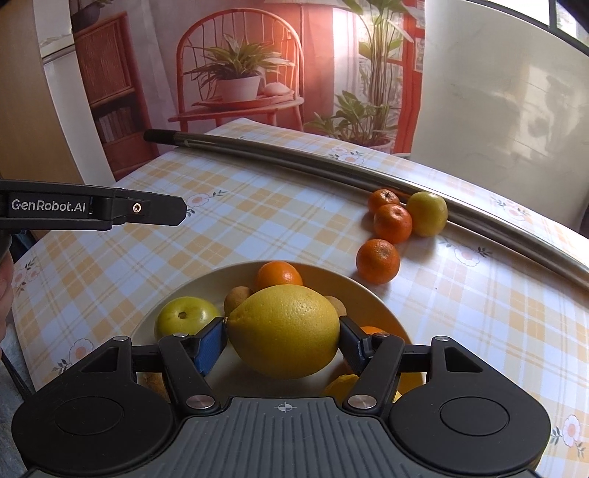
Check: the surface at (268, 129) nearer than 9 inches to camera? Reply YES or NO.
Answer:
NO
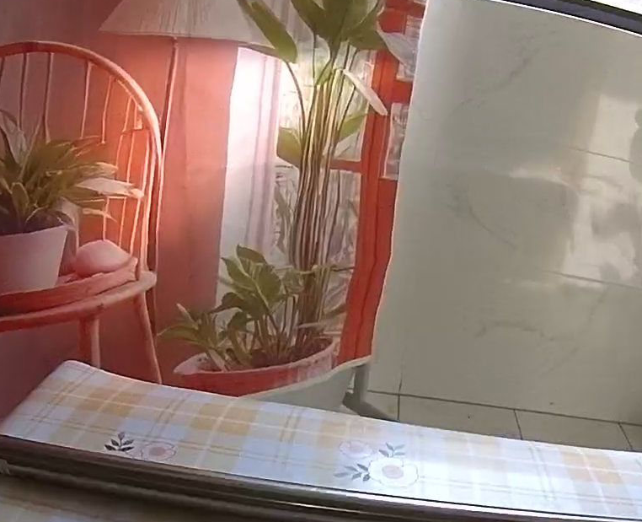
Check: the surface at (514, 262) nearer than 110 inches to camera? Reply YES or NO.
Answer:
YES
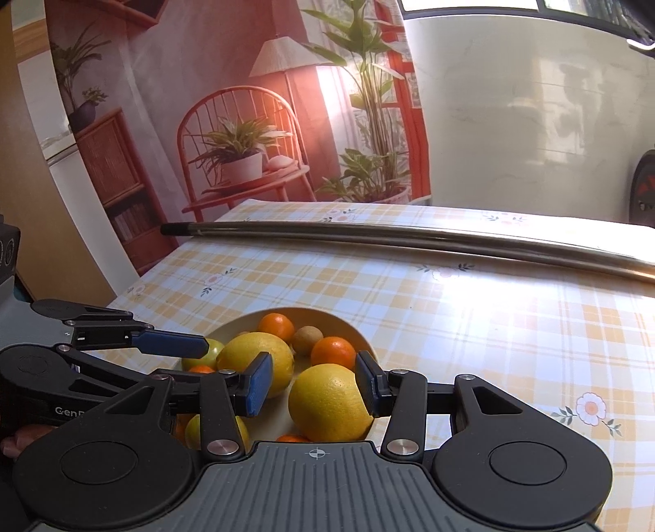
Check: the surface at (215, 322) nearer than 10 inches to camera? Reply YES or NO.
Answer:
NO
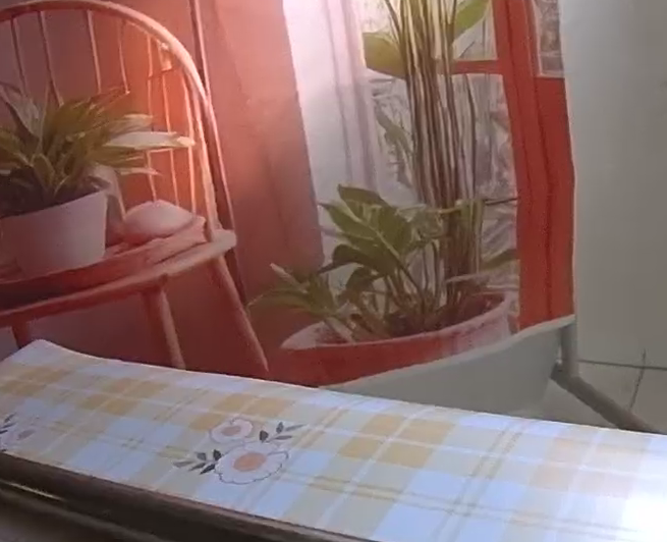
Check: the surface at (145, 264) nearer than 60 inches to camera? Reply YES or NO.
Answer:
YES
